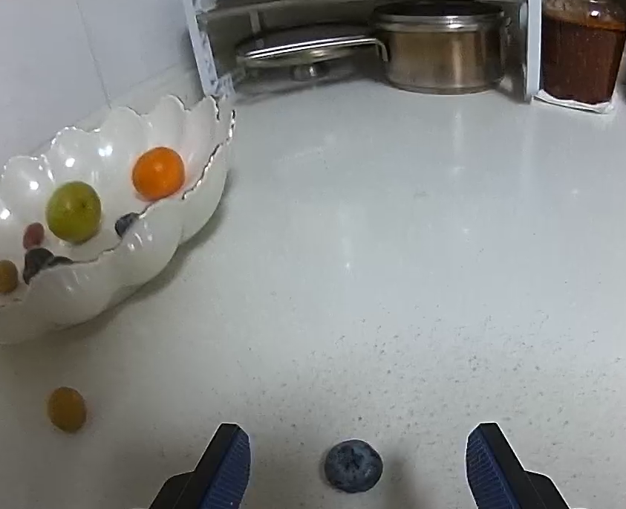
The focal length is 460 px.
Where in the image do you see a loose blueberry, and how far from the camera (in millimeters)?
(354, 467), 158 millimeters

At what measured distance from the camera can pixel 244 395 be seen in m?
0.210

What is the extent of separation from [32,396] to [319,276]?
0.632 ft

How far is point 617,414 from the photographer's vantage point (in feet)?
0.530

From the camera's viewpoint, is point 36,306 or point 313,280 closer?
point 36,306

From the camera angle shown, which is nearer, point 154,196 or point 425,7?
point 154,196

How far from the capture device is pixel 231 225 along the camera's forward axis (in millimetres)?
329

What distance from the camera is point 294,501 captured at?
0.164 meters

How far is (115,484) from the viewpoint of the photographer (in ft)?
0.589

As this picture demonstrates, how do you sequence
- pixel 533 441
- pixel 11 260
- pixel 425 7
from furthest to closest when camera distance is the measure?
pixel 425 7 → pixel 11 260 → pixel 533 441

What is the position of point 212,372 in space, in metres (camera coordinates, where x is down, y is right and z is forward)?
(0.059, -0.052, 0.225)

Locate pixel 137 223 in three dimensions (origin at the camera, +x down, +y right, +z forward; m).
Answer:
(-0.017, -0.090, 0.222)

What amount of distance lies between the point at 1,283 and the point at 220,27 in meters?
0.416

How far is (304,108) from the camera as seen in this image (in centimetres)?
49.9

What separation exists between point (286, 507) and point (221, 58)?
1.774ft

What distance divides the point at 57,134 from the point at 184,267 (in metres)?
0.243

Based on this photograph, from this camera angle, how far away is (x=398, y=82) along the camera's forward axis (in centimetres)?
50.3

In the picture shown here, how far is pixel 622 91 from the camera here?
467 millimetres
